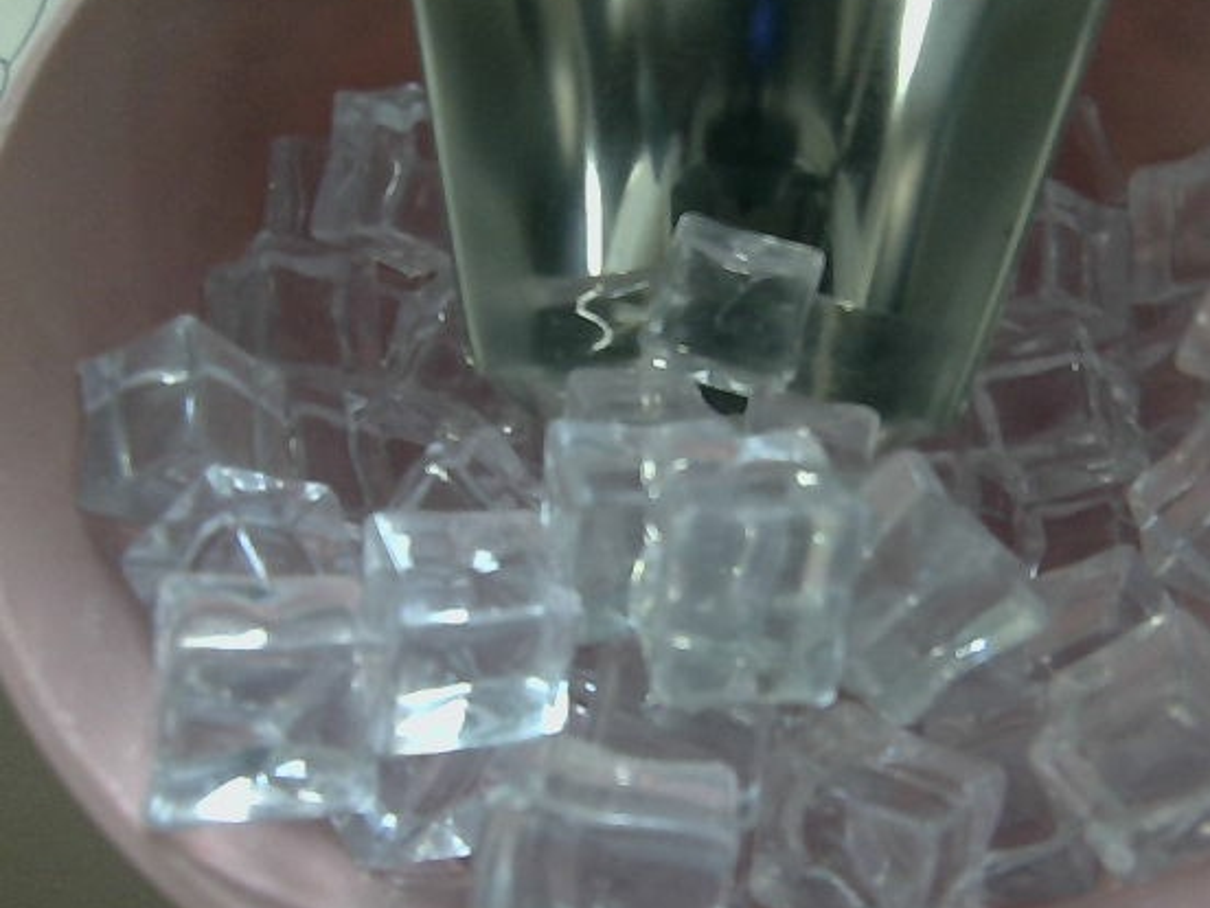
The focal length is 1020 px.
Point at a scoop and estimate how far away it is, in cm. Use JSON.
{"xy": [864, 115], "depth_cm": 12.5}
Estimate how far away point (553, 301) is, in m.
0.136
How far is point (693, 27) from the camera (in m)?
0.118
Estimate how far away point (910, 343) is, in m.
0.138
